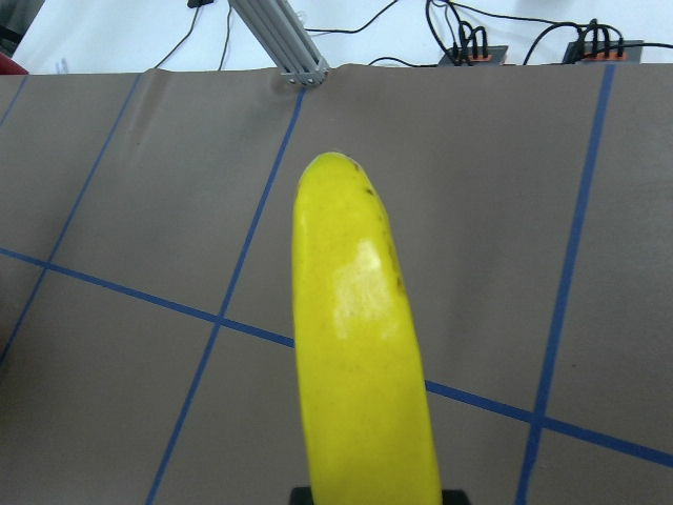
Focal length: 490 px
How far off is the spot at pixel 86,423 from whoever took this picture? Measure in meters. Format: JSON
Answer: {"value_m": 0.667}
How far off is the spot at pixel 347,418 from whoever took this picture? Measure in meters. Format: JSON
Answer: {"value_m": 0.127}
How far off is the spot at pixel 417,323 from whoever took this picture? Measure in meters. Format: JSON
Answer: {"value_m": 0.526}
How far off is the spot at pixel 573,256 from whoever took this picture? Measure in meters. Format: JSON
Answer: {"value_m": 0.486}
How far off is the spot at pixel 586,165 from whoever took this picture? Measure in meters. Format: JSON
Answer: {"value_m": 0.514}
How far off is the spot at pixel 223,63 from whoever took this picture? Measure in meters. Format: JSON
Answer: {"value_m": 1.009}
